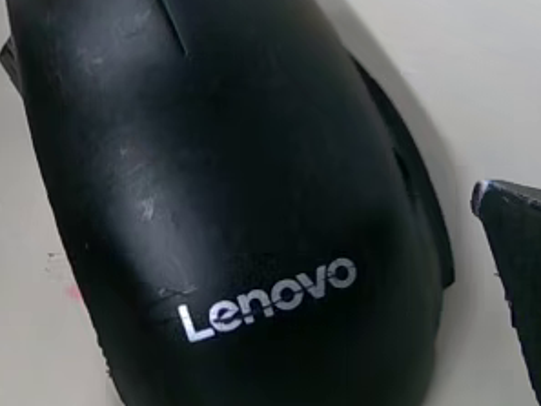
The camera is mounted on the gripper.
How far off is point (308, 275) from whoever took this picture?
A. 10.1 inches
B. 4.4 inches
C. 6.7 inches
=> B.
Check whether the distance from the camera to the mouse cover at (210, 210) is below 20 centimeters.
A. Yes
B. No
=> A.
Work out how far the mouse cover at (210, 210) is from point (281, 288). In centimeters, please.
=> 1.7 centimeters
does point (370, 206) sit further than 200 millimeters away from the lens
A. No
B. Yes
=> A.
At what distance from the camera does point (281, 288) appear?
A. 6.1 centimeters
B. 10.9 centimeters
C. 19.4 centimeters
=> B.
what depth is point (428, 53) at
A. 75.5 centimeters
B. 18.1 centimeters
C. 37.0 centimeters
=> B.
